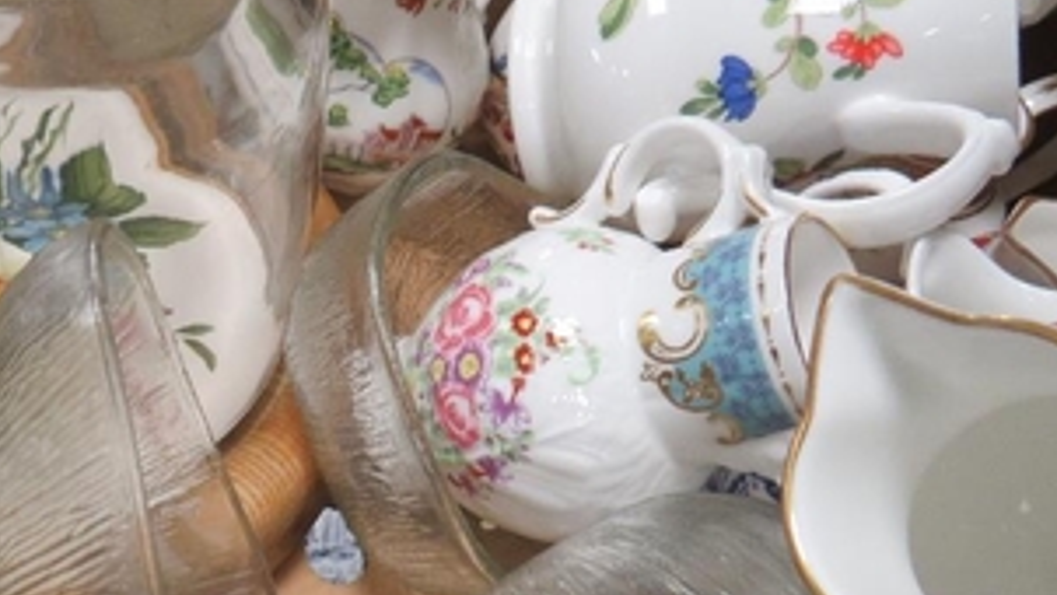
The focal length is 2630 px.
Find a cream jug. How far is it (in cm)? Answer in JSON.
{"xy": [621, 348], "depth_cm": 53.3}
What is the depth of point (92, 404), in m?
0.46
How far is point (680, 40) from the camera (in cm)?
58.1
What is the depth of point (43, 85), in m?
0.56
